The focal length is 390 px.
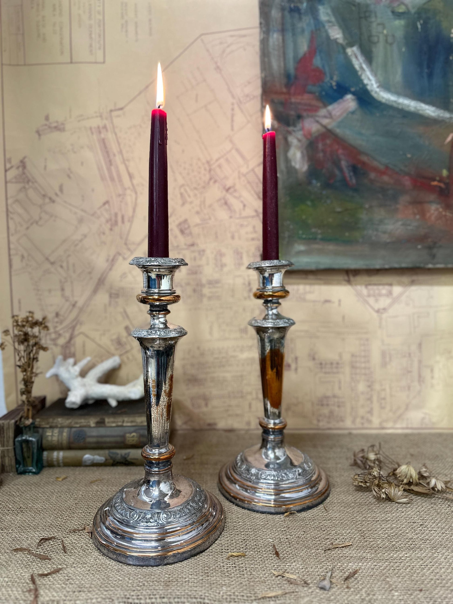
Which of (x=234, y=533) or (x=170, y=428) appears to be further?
(x=170, y=428)

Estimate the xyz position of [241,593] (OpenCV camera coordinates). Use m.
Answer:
(0.02, 0.36, 0.49)

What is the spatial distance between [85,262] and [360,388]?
2.54 ft

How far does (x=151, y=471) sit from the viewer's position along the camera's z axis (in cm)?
60

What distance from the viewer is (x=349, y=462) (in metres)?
0.84

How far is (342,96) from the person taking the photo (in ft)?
3.07

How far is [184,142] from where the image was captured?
0.98 meters

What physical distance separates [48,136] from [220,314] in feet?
2.04

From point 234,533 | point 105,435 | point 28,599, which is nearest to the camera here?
point 28,599

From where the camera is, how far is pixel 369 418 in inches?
39.6

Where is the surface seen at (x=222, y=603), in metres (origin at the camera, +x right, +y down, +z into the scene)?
(0.00, 0.36, 0.47)

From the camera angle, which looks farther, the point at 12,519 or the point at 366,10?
the point at 366,10

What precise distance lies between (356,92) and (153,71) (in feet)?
1.64

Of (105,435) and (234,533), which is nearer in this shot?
(234,533)

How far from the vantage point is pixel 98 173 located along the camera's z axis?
3.22 feet

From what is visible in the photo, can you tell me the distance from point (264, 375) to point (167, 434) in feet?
0.71

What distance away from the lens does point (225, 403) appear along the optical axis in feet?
3.33

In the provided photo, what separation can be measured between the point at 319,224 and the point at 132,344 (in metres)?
0.56

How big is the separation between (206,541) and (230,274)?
602mm

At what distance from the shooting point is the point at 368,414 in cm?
101

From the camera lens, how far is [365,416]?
101 centimetres

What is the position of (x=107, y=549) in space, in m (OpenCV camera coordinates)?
(-0.17, 0.35, 0.55)

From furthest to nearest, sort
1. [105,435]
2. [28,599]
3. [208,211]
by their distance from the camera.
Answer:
[208,211] > [105,435] > [28,599]
